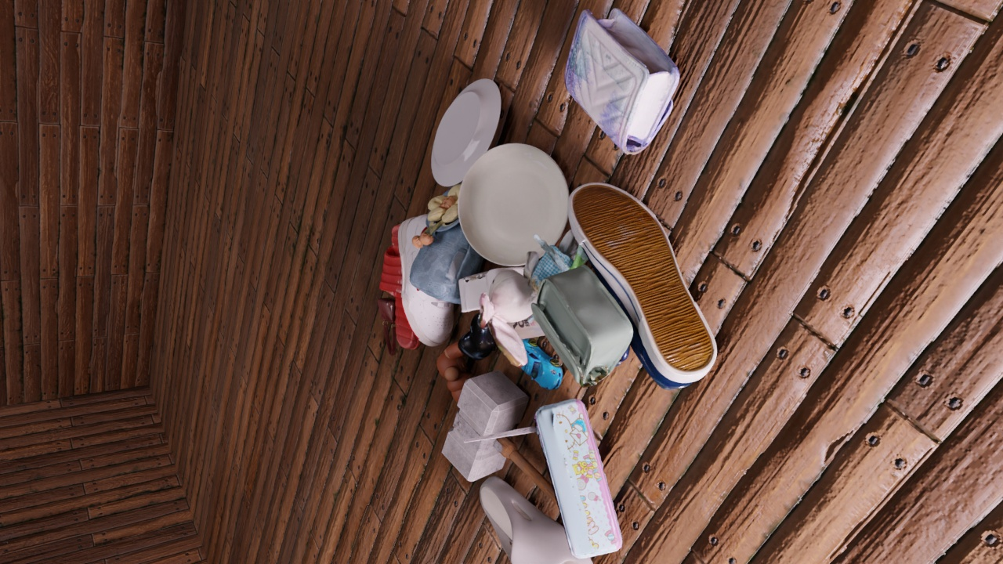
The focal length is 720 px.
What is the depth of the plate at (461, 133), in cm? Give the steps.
Edges: (489, 78), (441, 186)
Actual size parallel to the image plane ≈ 19.3 cm
Size in the image = sqrt((489 - 441)^2 + (186 - 78)^2) = 118 px
Depth = focal length * actual size / size in the image = 720 * 19.3 / 118 = 117.8 cm
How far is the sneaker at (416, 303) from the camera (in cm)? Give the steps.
Edges: (402, 222), (440, 346)
Actual size parallel to the image plane ≈ 23.0 cm
Size in the image = sqrt((440 - 402)^2 + (346 - 222)^2) = 130 px
Depth = focal length * actual size / size in the image = 720 * 23.0 / 130 = 127.4 cm
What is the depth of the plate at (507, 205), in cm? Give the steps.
Edges: (513, 143), (513, 266)
Actual size parallel to the image plane ≈ 18.5 cm
Size in the image = 266 - 143 = 123 px
Depth = focal length * actual size / size in the image = 720 * 18.5 / 123 = 108.3 cm
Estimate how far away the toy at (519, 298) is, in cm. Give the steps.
Edges: (555, 245), (497, 347)
Actual size parallel to the image plane ≈ 16.3 cm
Size in the image = sqrt((555 - 497)^2 + (347 - 245)^2) = 117 px
Depth = focal length * actual size / size in the image = 720 * 16.3 / 117 = 100.3 cm
